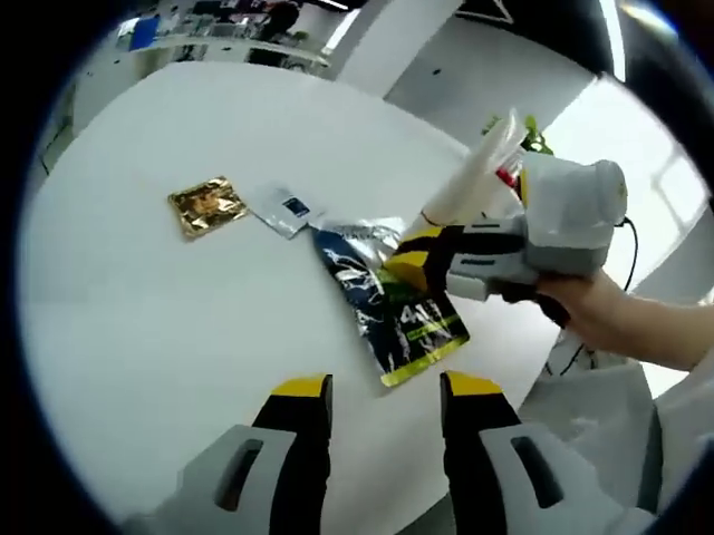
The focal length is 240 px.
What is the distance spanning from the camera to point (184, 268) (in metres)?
0.12

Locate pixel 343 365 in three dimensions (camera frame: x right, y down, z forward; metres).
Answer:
(-0.025, 0.060, 0.148)

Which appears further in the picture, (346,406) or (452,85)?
(452,85)

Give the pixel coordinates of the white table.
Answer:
(145,334)

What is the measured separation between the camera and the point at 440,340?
0.20 m

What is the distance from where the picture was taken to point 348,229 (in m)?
0.23

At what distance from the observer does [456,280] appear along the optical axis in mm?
169

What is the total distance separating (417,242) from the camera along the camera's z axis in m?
0.23

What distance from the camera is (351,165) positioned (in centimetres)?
31.5

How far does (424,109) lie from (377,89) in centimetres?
65.5

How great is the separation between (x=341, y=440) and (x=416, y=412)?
0.199 ft

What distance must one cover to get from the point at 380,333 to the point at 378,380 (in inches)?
1.43

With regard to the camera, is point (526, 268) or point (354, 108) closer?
point (526, 268)

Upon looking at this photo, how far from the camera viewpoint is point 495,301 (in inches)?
11.83

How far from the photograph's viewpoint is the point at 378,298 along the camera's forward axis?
194mm

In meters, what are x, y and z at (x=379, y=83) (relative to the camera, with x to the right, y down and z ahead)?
(-0.002, -2.195, 2.042)

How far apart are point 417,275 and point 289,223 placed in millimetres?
121

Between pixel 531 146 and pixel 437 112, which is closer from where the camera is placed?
pixel 531 146
